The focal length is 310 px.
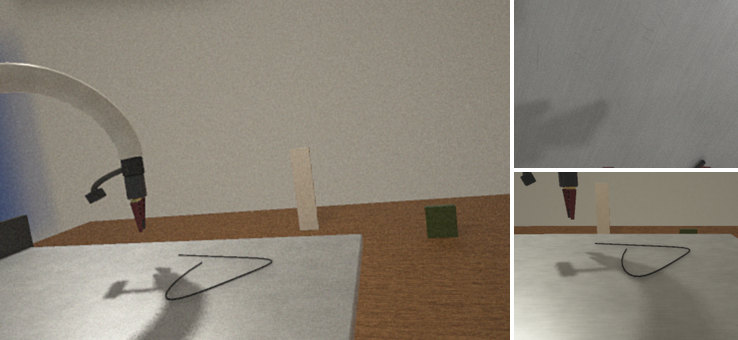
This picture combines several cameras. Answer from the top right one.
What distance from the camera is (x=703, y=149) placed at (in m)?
0.215

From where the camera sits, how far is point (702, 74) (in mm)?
187

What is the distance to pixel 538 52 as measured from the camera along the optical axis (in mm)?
194

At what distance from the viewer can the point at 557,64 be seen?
19.7 cm

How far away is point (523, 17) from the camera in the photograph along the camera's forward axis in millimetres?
184

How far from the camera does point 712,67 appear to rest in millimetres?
184

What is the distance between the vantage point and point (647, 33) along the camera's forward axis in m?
0.179
